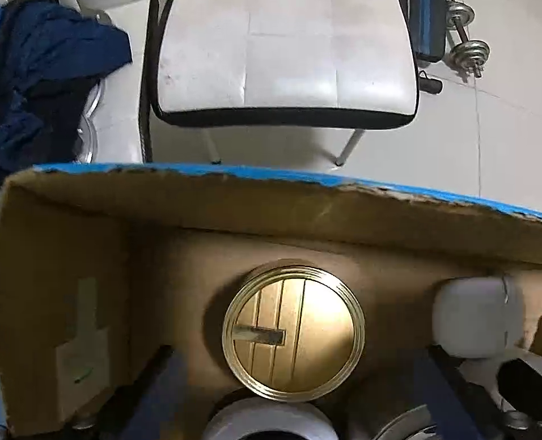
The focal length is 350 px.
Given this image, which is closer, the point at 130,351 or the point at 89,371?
the point at 89,371

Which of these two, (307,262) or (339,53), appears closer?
(307,262)

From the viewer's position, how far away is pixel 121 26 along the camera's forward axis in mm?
483

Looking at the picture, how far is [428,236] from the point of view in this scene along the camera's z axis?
11.8 centimetres

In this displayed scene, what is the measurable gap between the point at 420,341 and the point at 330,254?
72 millimetres

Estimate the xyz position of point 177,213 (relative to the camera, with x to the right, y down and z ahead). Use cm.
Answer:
(-3.4, -0.3, 12.3)

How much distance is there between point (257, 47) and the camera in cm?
49.2

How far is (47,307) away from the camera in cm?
9.1

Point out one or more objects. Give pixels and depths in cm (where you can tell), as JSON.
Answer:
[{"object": "gold tin", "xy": [293, 342], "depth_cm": 13.9}, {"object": "cardboard box", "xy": [353, 214]}]

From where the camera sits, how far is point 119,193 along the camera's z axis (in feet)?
0.29

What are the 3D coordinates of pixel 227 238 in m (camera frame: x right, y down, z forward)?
(-0.021, 0.009, 0.168)

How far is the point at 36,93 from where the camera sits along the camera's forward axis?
41.4 cm

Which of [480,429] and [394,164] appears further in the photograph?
[394,164]

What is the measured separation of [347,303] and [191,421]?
0.352 feet

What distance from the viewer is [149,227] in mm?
166

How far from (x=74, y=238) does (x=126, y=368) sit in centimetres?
8.4

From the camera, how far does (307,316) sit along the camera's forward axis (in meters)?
0.14

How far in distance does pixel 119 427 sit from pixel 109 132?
493 mm
